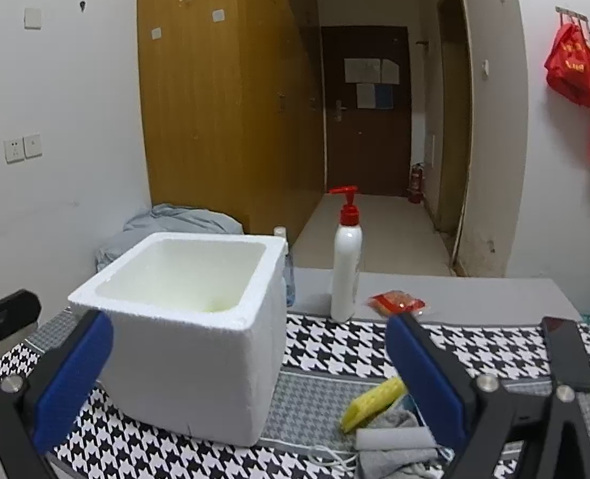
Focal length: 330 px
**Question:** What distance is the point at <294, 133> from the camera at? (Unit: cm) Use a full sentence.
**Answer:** From where the picture was taken, the point at <294, 133> is about 239 centimetres away.

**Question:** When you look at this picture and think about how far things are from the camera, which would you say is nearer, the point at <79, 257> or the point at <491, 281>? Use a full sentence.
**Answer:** Of the point at <491, 281> and the point at <79, 257>, the one nearer the lens is the point at <491, 281>.

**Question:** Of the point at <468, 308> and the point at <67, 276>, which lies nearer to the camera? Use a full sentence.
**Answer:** Of the point at <468, 308> and the point at <67, 276>, nearest the camera position is the point at <468, 308>.

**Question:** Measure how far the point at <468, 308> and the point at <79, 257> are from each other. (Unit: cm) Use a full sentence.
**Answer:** The actual distance between the point at <468, 308> and the point at <79, 257> is close to 143 centimetres.

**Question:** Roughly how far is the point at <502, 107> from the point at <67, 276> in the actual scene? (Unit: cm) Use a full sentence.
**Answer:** distance from the point at <502, 107> to the point at <67, 276> is roughly 217 centimetres

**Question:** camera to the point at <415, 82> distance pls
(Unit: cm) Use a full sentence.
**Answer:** The camera is separated from the point at <415, 82> by 334 centimetres.

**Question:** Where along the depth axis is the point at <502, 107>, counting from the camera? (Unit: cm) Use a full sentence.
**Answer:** The image puts the point at <502, 107> at a depth of 129 centimetres.

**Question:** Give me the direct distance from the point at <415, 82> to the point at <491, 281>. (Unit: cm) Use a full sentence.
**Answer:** The real-world distance between the point at <415, 82> and the point at <491, 281> is approximately 350 centimetres.

